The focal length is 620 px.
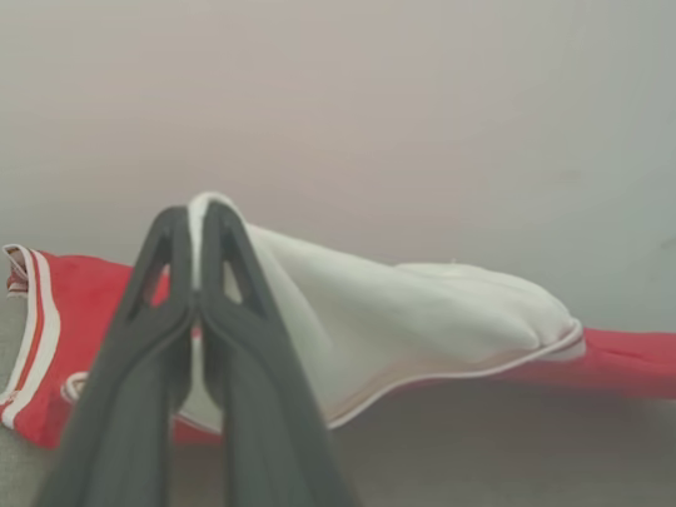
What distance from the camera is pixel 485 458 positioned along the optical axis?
0.309 m

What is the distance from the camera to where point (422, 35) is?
47.4 cm

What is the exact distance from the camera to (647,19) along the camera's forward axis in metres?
0.563

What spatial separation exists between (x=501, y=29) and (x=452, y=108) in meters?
0.071

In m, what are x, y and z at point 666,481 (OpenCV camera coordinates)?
(0.159, 0.111, 0.346)

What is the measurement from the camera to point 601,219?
26.46 inches

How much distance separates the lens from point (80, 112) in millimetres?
382

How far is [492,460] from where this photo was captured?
1.020ft

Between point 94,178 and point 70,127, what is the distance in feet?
0.137

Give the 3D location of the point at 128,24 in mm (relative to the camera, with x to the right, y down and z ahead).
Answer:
(-134, -148, 369)

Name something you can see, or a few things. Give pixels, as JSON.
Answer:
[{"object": "white sleeve", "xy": [409, 314]}]

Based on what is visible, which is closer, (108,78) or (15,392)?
(15,392)

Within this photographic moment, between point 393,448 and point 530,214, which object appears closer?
point 393,448

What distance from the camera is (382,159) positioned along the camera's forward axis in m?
0.515

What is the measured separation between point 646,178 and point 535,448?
43.5cm

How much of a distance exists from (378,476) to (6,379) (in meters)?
0.158

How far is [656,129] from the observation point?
640 mm

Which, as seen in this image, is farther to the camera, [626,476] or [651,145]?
[651,145]
